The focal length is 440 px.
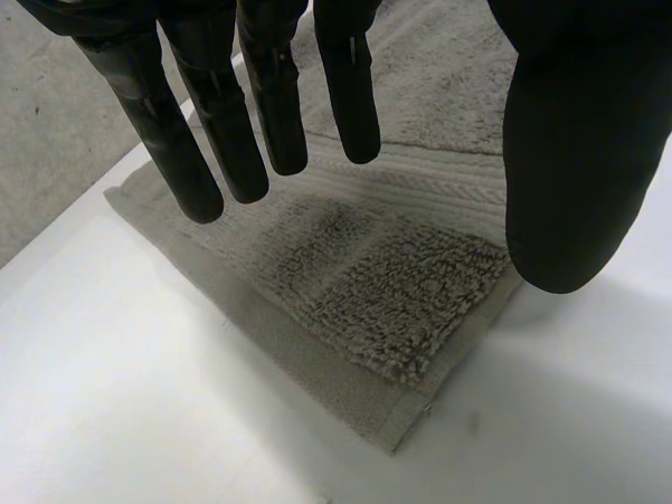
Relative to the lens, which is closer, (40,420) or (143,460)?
(143,460)

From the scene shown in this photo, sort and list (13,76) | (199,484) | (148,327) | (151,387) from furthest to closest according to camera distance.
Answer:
1. (13,76)
2. (148,327)
3. (151,387)
4. (199,484)

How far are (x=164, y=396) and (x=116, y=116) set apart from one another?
20.19 inches

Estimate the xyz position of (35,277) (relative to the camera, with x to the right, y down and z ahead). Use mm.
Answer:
(-269, 23, 394)

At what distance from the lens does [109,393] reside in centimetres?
19.4

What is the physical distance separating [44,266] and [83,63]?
0.926 ft

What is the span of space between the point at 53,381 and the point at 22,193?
39.9 cm

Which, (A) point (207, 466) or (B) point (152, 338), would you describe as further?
(B) point (152, 338)

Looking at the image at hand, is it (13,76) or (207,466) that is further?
(13,76)

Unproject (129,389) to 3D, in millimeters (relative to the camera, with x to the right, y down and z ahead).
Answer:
(-89, 59, 188)

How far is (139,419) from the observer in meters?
0.171

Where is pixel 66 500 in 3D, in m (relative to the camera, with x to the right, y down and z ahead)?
(-0.098, 0.091, 0.160)

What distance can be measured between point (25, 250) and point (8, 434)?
0.374 metres

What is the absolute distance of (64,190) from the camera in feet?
1.820

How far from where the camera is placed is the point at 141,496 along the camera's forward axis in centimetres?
14.2

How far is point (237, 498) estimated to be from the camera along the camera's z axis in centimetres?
12.4

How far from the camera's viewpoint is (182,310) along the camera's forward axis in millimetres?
207

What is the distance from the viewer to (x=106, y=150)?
22.58 inches

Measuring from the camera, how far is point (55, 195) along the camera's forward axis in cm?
55.0

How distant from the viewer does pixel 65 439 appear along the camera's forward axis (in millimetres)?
188

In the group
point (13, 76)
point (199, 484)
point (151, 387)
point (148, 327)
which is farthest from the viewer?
point (13, 76)

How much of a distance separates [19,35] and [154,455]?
0.554 m

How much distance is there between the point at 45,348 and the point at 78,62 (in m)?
0.419
